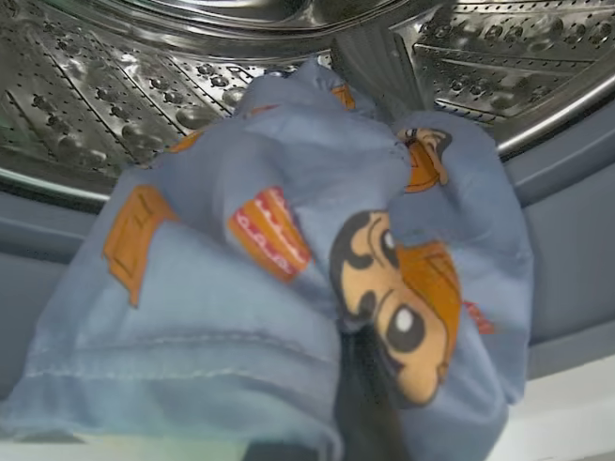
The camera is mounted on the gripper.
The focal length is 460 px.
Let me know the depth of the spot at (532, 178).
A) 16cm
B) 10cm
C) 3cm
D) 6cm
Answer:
A)
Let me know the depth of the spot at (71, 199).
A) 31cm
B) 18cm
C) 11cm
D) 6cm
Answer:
B)
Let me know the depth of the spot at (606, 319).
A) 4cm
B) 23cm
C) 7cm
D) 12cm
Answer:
D)
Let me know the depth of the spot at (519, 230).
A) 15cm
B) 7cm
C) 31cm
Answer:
A)
